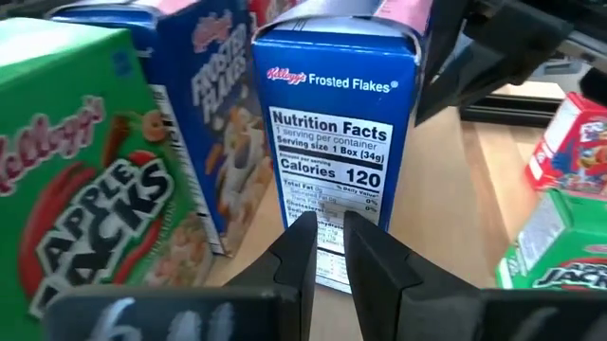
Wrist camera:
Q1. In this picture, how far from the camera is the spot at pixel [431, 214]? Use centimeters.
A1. Estimated at 18.8 cm.

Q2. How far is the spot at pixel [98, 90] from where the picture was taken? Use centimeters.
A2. The depth is 8.1 cm.

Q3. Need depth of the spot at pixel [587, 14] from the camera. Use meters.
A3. About 0.135 m.

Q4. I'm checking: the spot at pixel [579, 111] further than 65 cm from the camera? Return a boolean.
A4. False

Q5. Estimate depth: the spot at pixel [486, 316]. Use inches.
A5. The depth is 1.5 in.

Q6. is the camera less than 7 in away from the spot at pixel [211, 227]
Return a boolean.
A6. True

